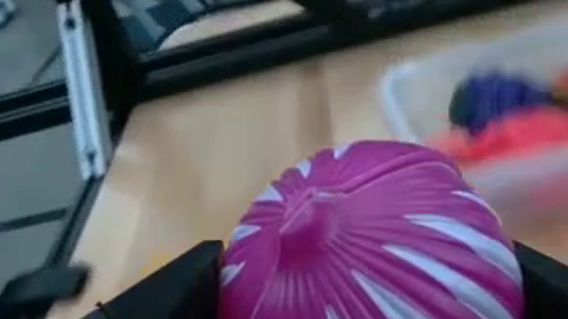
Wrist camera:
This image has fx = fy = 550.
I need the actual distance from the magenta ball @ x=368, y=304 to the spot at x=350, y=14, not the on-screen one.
432 millimetres.
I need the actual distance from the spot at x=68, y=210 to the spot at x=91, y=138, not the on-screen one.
69 millimetres.
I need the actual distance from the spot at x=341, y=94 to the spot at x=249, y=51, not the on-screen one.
119 millimetres.
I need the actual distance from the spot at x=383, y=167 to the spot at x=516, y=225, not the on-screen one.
211 millimetres.
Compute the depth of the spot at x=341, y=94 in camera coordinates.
433 millimetres.
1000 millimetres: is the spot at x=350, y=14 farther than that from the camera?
Nope.
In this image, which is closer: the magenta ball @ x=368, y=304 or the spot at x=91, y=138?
The magenta ball @ x=368, y=304.
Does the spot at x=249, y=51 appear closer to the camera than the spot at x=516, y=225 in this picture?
Nope.
